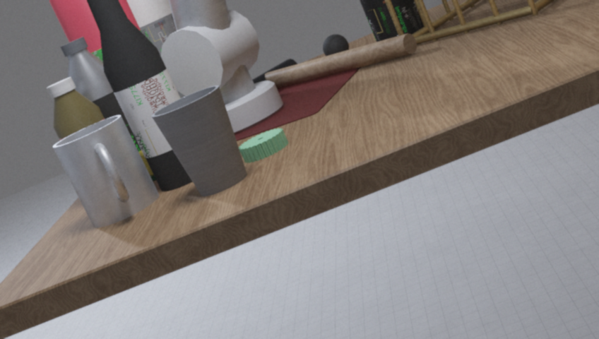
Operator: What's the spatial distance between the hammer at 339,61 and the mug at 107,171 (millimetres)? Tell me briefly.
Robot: I get 389 mm.
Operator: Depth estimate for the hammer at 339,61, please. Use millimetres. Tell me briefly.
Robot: About 1198 mm.
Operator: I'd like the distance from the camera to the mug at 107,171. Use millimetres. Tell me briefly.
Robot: The depth is 928 mm.
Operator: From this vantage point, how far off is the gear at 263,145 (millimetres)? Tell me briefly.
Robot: 930 mm or so.
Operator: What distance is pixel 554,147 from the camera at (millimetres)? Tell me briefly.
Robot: It's about 2498 mm away.
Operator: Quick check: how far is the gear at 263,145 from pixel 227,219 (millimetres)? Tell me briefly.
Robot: Straight line: 162 mm.
